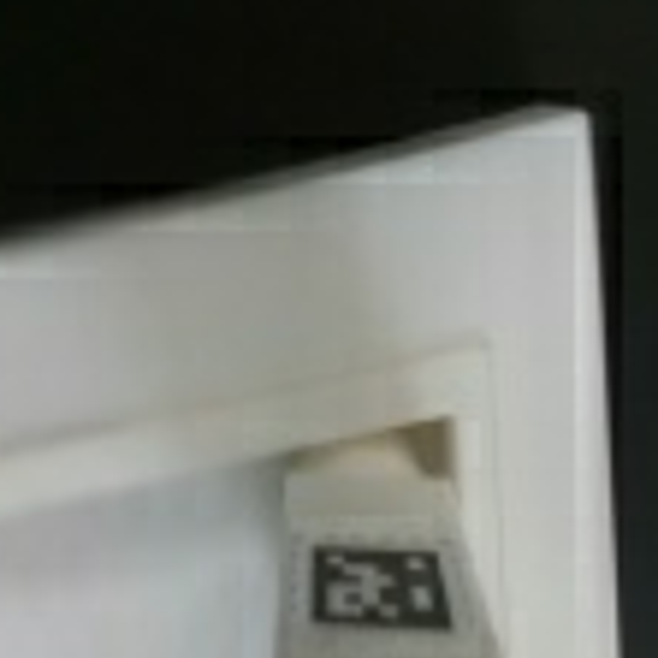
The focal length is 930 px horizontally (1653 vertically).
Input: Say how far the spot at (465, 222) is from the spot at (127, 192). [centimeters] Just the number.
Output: 7
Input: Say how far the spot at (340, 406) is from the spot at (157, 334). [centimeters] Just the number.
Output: 3
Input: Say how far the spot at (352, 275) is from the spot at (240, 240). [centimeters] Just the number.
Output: 2
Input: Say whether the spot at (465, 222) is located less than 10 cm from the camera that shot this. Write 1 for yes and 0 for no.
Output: 0
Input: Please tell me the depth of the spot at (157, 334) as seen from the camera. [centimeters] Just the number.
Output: 17
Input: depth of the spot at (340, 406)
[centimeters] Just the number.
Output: 17
